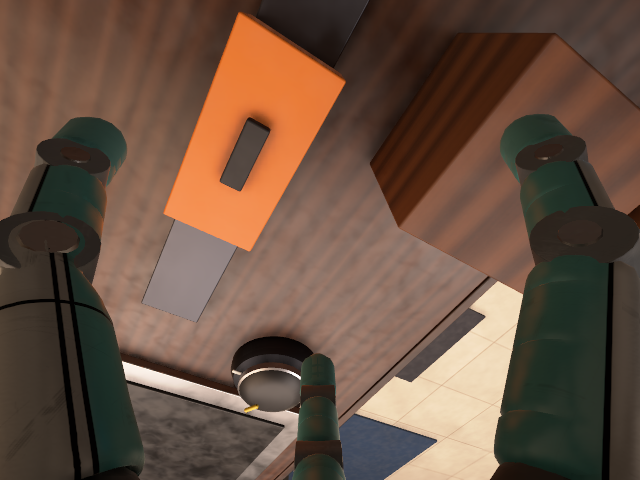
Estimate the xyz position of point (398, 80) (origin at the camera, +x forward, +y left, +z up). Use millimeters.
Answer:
(317, -75, 152)

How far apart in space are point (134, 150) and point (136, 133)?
0.74 inches

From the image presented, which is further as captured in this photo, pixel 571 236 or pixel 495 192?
pixel 495 192

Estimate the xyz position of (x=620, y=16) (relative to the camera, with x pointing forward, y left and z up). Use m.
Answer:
(0.294, -0.266, 0.198)

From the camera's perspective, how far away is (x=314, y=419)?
139mm

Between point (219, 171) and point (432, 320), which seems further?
point (432, 320)

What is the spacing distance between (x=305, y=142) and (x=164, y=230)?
0.222 metres

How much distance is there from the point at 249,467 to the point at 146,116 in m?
0.681

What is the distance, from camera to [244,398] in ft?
1.609

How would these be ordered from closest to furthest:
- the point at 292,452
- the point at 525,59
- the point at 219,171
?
1. the point at 525,59
2. the point at 219,171
3. the point at 292,452

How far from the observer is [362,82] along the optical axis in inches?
12.48

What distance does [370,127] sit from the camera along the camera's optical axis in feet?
1.114

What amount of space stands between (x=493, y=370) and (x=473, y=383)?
0.154m

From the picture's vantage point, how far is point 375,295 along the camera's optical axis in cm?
46.0

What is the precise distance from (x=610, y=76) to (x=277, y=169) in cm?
33.2

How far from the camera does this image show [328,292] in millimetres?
455

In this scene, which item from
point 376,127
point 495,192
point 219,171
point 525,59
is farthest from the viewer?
point 376,127

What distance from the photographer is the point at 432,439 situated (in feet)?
7.846

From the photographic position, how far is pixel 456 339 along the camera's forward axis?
1.837 metres

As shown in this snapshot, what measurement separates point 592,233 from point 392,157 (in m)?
0.253

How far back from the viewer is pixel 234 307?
0.465 metres

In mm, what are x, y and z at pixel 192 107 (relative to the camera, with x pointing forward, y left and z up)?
(325, 125, 129)
